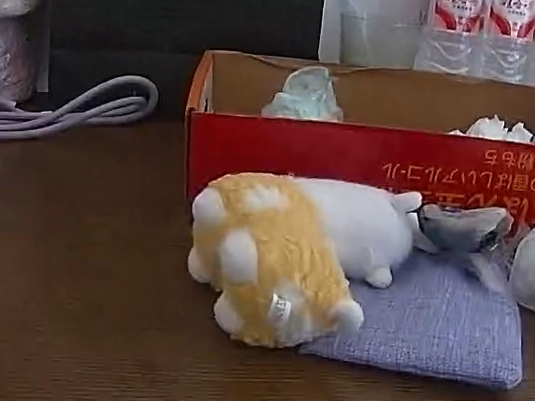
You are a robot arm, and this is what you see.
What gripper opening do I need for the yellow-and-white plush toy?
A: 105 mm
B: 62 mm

A

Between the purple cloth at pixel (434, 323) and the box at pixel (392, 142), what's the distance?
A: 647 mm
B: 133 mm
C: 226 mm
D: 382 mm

B

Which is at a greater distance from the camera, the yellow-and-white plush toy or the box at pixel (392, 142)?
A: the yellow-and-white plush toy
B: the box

B

